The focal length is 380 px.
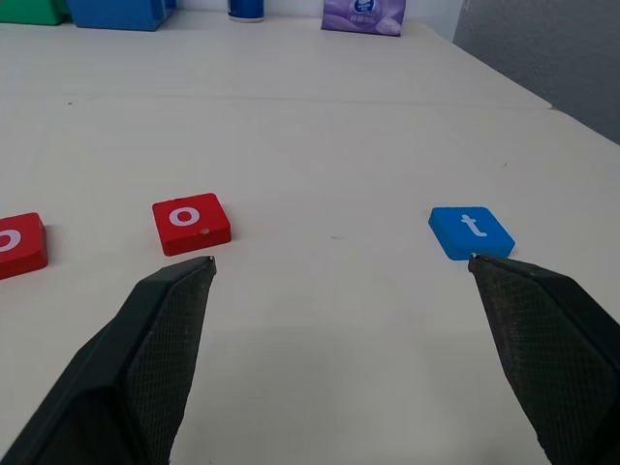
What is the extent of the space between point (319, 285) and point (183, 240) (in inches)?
2.61

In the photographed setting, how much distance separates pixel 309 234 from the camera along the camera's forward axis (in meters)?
0.202

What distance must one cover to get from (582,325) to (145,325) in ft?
0.244

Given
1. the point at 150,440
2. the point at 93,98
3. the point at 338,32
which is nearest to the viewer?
the point at 150,440

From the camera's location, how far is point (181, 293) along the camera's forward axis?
3.09 inches

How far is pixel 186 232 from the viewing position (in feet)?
0.587

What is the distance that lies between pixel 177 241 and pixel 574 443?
0.157 m

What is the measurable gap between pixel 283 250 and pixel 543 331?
0.131m

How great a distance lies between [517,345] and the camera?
0.266ft

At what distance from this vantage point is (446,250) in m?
0.199

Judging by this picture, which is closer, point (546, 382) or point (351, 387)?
point (546, 382)

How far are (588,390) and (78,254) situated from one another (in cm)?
19.5

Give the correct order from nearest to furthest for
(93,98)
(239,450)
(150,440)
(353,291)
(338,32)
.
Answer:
(150,440)
(239,450)
(353,291)
(93,98)
(338,32)

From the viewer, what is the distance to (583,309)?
2.69 inches

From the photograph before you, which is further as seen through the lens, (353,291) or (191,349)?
(353,291)

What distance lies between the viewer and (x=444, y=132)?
0.318 m

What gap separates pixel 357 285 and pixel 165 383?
0.386ft

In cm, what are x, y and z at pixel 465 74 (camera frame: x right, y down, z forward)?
(19.5, -19.3, 46.4)

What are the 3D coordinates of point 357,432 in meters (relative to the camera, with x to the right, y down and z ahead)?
(0.017, 0.064, 0.121)

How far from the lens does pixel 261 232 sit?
0.200 meters

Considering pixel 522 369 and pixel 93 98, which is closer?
pixel 522 369

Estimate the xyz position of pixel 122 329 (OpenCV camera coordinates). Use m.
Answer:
(-0.031, 0.017, 0.064)

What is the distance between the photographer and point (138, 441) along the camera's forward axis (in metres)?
0.061
